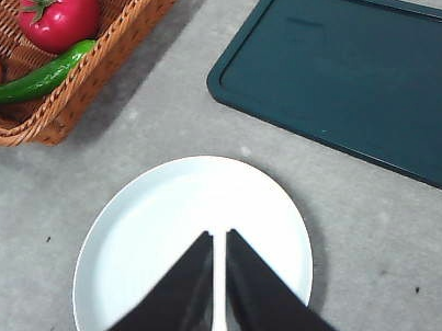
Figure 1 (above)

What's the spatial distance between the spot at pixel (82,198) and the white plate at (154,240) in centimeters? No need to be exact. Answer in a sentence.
My estimate is 9 cm.
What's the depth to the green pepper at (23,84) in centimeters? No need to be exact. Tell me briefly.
48 cm.
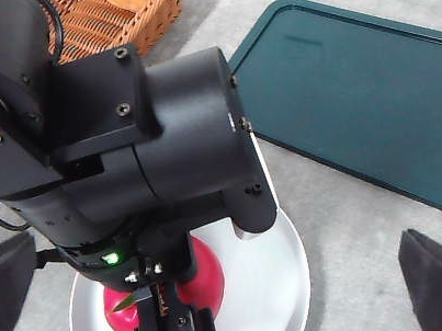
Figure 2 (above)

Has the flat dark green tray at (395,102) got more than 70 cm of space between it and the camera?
No.
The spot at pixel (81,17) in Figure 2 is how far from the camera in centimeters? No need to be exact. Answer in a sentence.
It's 58 cm away.
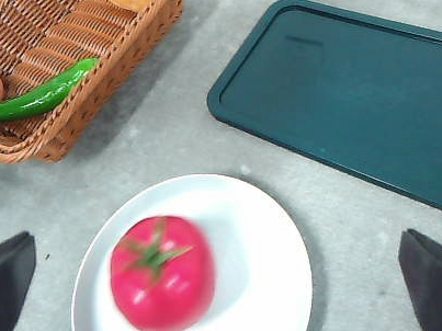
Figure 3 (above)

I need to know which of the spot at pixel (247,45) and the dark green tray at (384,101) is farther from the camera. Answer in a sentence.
The spot at pixel (247,45) sits farther back.
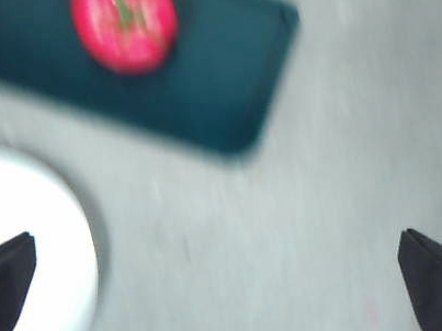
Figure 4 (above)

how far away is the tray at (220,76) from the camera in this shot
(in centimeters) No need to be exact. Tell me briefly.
Somewhere near 42 cm.
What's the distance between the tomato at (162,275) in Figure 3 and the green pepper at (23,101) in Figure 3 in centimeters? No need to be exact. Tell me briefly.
25 cm
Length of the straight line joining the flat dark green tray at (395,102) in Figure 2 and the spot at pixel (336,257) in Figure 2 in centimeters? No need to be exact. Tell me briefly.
Just about 15 cm.
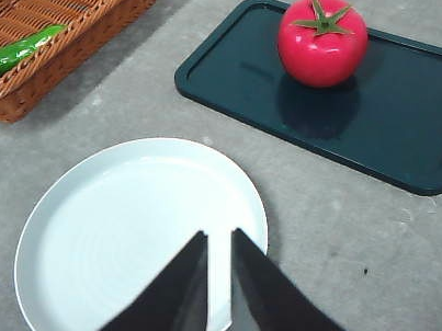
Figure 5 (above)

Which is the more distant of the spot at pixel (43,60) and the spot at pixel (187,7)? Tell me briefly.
Probably the spot at pixel (187,7).
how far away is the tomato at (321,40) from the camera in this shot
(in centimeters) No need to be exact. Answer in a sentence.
I'd say 41 cm.
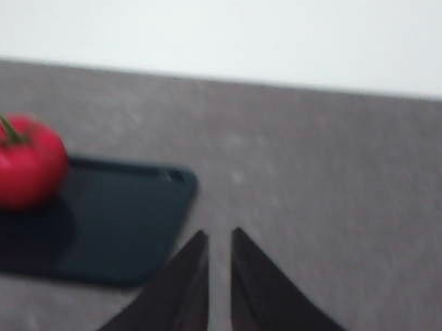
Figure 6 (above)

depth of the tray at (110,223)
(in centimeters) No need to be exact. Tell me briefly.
41 cm from the camera.
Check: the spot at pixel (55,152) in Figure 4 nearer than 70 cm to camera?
Yes.
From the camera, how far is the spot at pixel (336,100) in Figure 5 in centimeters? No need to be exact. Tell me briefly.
Estimated at 45 cm.
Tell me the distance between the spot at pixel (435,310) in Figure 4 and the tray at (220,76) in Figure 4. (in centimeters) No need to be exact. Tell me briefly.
roughly 34 cm
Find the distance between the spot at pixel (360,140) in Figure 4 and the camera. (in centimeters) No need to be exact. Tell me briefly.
44 cm, roughly.
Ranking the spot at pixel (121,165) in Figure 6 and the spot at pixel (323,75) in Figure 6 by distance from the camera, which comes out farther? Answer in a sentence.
The spot at pixel (323,75) in Figure 6 sits farther back.
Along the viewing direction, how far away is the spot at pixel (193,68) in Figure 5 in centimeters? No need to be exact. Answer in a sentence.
Its depth is about 49 cm.
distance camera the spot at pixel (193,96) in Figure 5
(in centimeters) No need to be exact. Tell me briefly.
Close to 46 cm.
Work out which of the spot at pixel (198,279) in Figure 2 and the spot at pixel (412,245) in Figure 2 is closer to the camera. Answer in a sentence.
The spot at pixel (412,245) in Figure 2 is nearer.
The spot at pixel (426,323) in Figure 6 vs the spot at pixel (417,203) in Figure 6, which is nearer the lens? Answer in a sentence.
The closer one is the spot at pixel (426,323) in Figure 6.
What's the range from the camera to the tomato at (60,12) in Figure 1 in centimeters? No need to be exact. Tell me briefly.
48 cm, roughly.
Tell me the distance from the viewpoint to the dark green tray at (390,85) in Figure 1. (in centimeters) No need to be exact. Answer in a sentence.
I'd estimate 42 cm.
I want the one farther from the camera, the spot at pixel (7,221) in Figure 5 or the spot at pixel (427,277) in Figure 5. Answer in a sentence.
The spot at pixel (7,221) in Figure 5 is further away.
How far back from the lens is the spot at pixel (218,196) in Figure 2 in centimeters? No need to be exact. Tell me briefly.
Approximately 24 cm.
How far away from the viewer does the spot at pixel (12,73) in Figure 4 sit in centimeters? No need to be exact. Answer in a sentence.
The camera is 40 cm from the spot at pixel (12,73) in Figure 4.
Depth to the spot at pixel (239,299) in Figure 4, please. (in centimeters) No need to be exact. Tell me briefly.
Roughly 41 cm.
